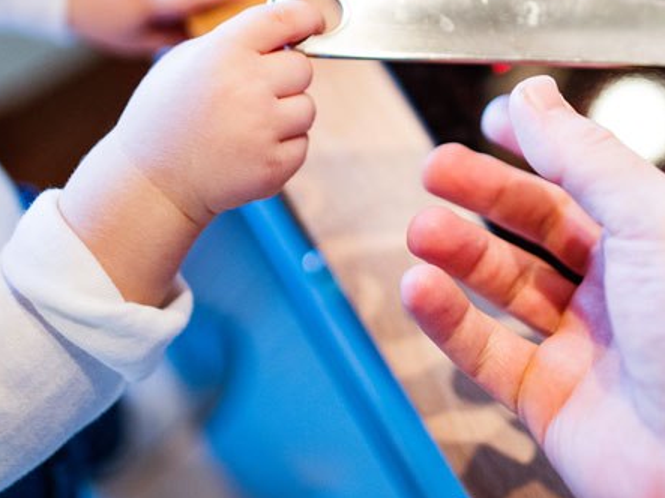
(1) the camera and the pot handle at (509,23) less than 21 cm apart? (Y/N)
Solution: N
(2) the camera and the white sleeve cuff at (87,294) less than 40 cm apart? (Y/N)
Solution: N
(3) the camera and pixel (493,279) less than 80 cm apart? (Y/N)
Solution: Y
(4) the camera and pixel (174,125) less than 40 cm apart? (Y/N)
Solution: N
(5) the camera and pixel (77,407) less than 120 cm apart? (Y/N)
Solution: Y
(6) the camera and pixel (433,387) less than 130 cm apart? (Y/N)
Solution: Y
